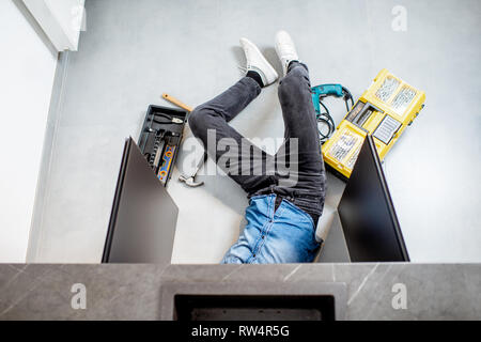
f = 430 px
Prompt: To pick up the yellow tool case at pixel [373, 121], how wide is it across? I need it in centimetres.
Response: 23.8 cm

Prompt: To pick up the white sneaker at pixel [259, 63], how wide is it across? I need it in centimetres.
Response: 10.1 cm

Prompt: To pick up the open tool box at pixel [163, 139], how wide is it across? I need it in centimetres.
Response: 18.6 cm

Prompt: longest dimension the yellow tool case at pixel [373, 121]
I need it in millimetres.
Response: 496 mm

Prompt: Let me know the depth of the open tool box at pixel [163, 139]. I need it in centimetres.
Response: 194.1 cm

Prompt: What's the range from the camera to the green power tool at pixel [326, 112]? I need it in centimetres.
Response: 198.2 cm

